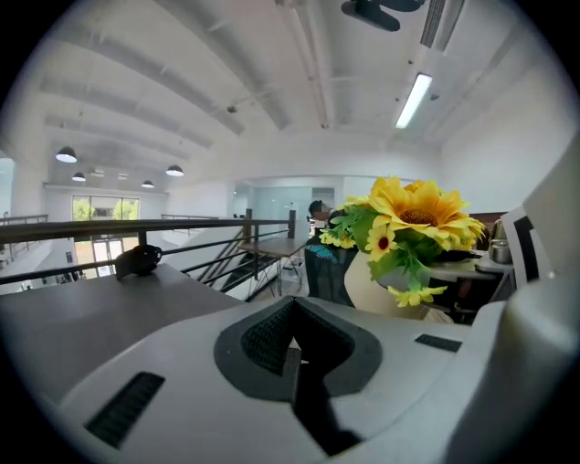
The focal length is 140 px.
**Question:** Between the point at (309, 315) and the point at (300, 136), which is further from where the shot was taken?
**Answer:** The point at (300, 136), it's more distant.

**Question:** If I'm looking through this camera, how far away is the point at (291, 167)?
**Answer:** Looks like 313 centimeters.

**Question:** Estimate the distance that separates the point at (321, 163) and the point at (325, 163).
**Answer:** ~9 centimeters

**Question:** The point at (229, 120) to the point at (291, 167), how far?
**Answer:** About 224 centimeters apart.

